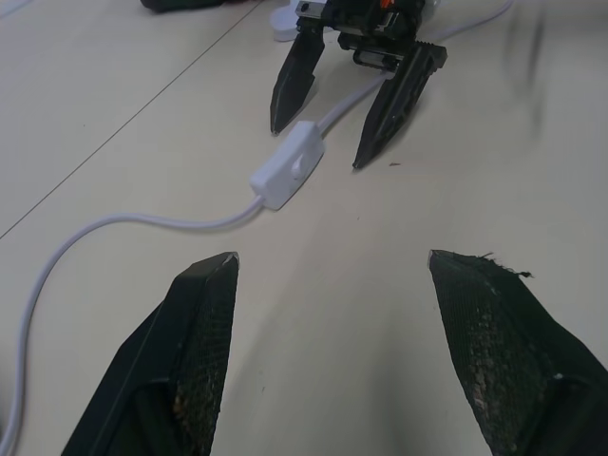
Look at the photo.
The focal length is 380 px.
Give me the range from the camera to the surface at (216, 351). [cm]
7.9cm or so.
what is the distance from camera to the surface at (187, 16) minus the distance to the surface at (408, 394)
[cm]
by 26.4cm
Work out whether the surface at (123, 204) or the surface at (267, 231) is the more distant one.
I'd go with the surface at (123, 204).
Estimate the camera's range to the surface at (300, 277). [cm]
About 19.6cm from the camera.
